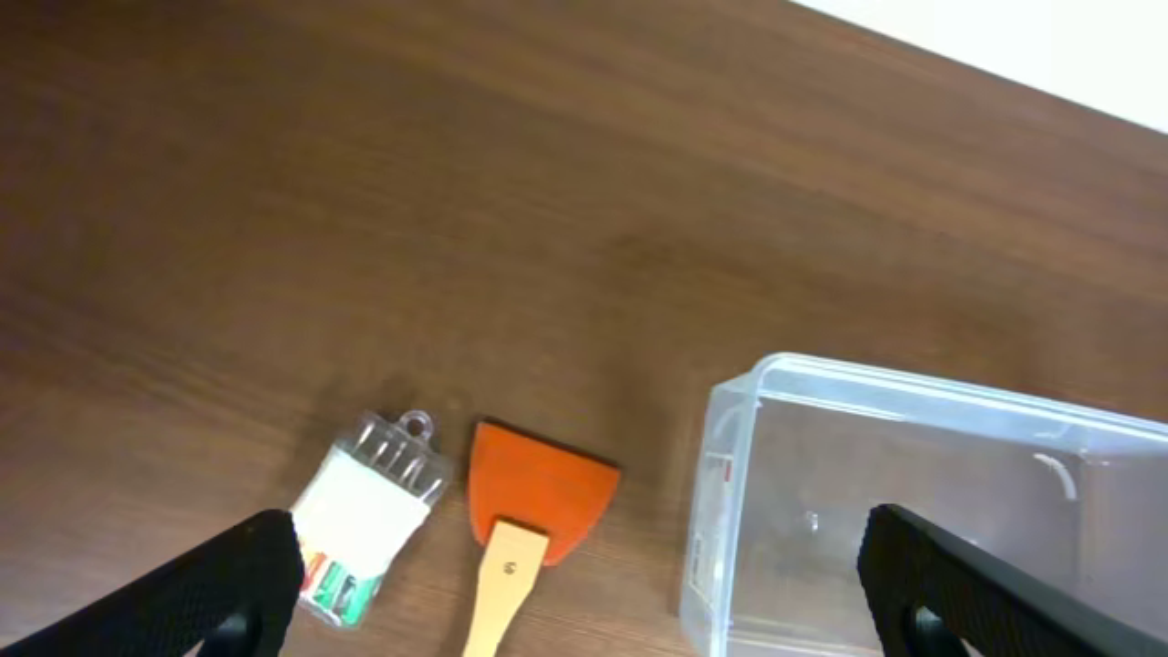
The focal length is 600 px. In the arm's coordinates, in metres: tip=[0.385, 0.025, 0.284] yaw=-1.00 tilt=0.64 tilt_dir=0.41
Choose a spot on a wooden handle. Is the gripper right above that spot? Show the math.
Wooden handle: pixel (517, 546)
Spot straight below the gripper: (528, 460)
Offset right in the picture: about -0.006 m
Offset up in the picture: about -0.051 m
Picture right, in the arm's axes = (cos(yaw), sin(yaw)) = (cos(-1.00), sin(-1.00)) = (0.540, -0.841)
Picture up, in the arm's axes = (-sin(yaw), cos(yaw)) = (0.841, 0.540)
Move = offset right * picture right + offset up * picture up = -0.006 * (0.540, -0.841) + (-0.051) * (0.841, 0.540) = (-0.046, -0.022) m
New position = tip + move = (0.385, 0.025) + (-0.046, -0.022) = (0.339, 0.003) m
Distance to move = sqrt((-0.046)^2 + (-0.022)^2) = 0.051 m
Lined up (within 0.02 m)? 0.051 >= 0.02, so no
